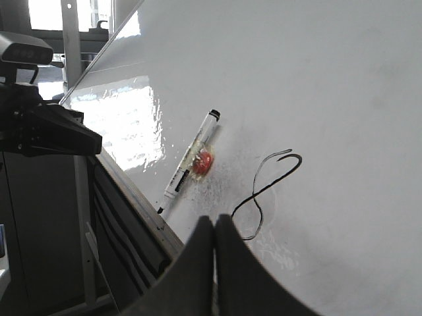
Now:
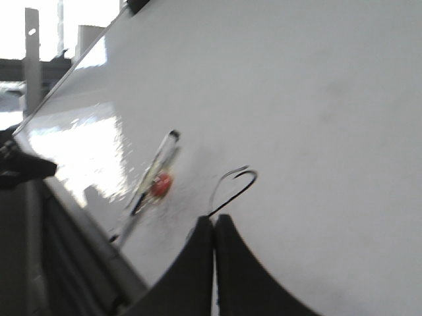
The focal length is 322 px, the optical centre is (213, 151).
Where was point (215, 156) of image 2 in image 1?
[257, 137]
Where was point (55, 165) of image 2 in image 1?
[101, 138]
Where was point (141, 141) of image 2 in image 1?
[181, 119]
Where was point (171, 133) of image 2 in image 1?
[211, 113]
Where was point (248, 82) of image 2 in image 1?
[292, 61]
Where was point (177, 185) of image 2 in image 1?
[218, 164]
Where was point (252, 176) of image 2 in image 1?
[296, 160]
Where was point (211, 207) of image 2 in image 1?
[254, 188]
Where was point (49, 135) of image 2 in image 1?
[90, 108]
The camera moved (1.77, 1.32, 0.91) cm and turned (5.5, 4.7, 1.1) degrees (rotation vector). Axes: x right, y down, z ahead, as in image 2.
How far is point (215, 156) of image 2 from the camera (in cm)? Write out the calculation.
Match in image 1: (257, 137)
Lens distortion: small
Without the rotation = (257, 137) rotated by (-5.5, -4.7, -1.1) degrees = (230, 167)
Disparity in x = 230 - 215 = 15 px
Pixels from centre = 230 - 213 = 17 px
Depth = (focal length * move right - pixels from centre * move ahead) / disparity = (322 * 1.77 - 17 * 0.91) / 15 = (569.94 - 15.47) / 15 = 554.47 / 15 = 37.0 cm
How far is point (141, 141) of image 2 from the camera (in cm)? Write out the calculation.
Match in image 1: (181, 119)
Lens distortion: small
Without the rotation = (181, 119) rotated by (-5.5, -4.7, -1.1) degrees = (154, 151)
Disparity in x = 154 - 141 = 13 px
Pixels from centre = 154 - 213 = -59 px
Depth = (focal length * move right - pixels from centre * move ahead) / disparity = (322 * 1.77 - (-59) * 0.91) / 13 = (569.94 - (-53.69)) / 13 = 623.63 / 13 = 48.0 cm
